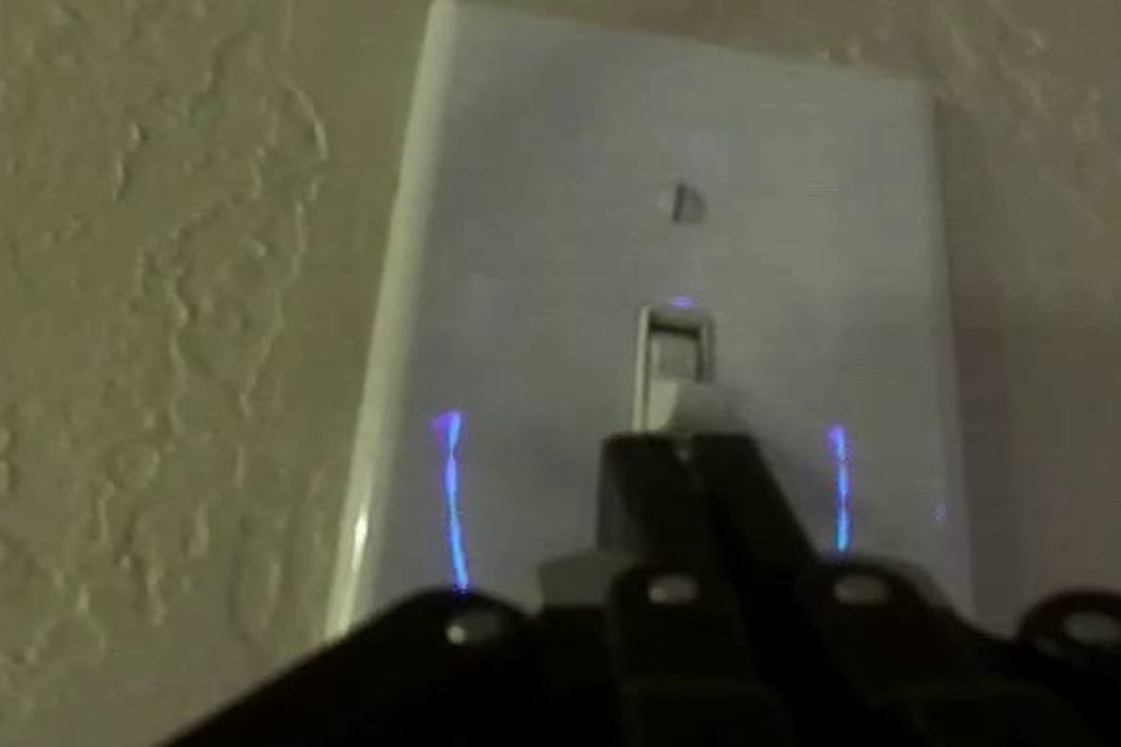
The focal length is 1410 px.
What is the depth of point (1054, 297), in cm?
20.6
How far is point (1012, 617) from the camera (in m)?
0.18
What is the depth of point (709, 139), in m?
0.21
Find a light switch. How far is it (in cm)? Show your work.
Location: (678, 258)
Edges: (375, 316), (950, 295)
Size in pixels = sqrt((950 - 375)^2 + (316 - 295)^2) = 575 px
Physical size: about 8.2 cm
Distance = focal length * physical size / size in pixels = 1410 * 8.2 / 575 = 20.1 cm
